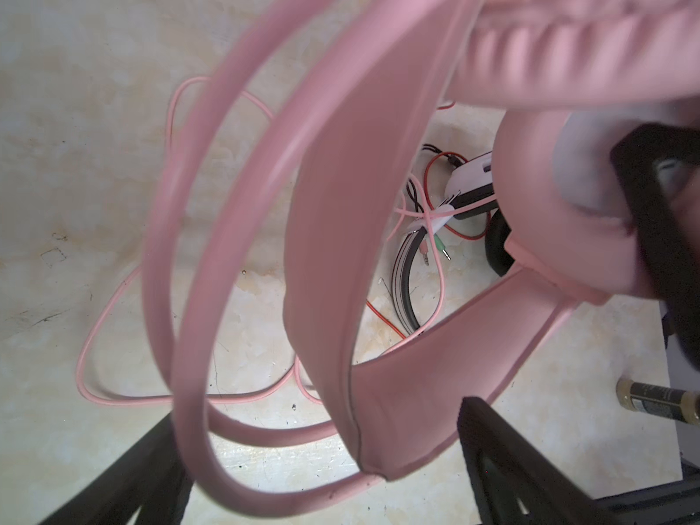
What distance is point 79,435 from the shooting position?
0.682 ft

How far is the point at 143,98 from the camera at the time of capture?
0.248 m

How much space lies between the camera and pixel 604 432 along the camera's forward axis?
1.435 feet

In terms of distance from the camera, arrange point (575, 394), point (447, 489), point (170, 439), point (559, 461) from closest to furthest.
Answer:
point (170, 439) → point (447, 489) → point (559, 461) → point (575, 394)

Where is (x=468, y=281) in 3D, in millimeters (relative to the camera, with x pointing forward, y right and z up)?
(374, 143, -20)

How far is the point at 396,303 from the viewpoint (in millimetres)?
320

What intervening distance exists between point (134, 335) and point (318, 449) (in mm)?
187

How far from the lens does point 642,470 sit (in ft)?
1.499

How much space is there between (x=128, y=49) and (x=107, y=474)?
1.071 ft

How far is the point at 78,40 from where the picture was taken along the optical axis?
0.231 meters

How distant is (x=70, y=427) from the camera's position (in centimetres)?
20.6

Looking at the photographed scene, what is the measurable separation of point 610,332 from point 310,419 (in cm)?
46.6

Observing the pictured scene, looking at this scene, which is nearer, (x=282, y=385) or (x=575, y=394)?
(x=282, y=385)

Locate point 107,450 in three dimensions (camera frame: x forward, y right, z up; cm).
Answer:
(21.4, -18.3, -13.2)

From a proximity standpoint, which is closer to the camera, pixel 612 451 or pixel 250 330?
pixel 250 330

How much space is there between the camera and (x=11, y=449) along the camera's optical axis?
19.2cm

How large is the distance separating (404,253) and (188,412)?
270 millimetres
